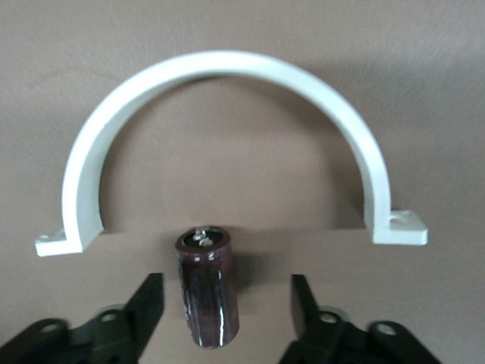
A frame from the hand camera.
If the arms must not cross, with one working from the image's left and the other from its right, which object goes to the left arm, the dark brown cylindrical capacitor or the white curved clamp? the dark brown cylindrical capacitor
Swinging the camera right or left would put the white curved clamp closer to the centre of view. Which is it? right
